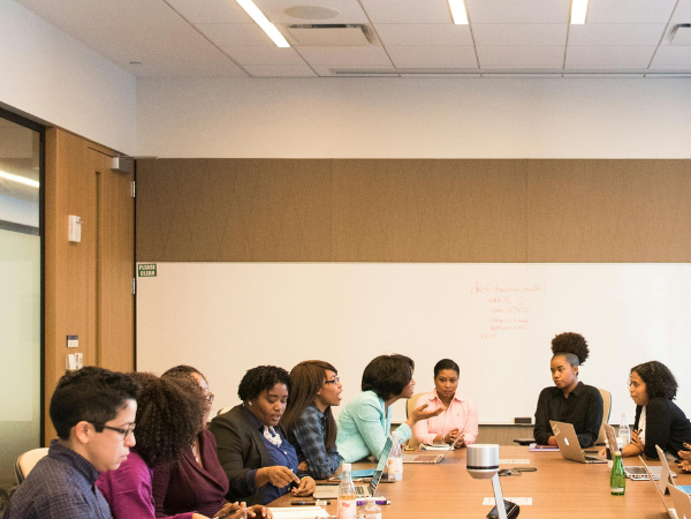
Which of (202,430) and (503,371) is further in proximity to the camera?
(503,371)

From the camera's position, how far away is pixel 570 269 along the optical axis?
7314 millimetres

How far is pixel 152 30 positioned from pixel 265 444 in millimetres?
2959

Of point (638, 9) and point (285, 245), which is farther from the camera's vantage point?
point (285, 245)

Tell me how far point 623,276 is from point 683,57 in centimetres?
156

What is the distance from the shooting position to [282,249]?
7652 mm

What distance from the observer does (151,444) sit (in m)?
3.47

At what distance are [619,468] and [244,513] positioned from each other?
4.87 feet

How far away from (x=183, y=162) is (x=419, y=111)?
1.69 meters

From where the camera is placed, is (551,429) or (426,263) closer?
(551,429)

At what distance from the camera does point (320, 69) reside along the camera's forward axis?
24.1ft

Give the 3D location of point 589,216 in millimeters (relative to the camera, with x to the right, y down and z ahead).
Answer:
(1687, -301, 7302)

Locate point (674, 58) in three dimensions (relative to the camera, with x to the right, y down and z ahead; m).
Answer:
(2.11, -1.30, 6.68)

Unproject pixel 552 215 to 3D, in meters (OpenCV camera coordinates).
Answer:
(1.43, -0.31, 7.34)

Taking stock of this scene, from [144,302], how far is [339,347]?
141cm

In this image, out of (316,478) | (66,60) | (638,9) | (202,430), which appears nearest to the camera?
(202,430)

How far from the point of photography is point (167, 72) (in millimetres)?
7621

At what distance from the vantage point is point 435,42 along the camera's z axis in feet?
21.3

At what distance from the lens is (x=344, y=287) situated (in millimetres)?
7575

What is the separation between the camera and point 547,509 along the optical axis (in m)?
3.93

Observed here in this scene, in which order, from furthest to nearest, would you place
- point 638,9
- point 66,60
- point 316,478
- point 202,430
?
1. point 66,60
2. point 638,9
3. point 316,478
4. point 202,430

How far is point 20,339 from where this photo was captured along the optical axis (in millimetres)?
6488

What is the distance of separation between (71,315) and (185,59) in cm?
178
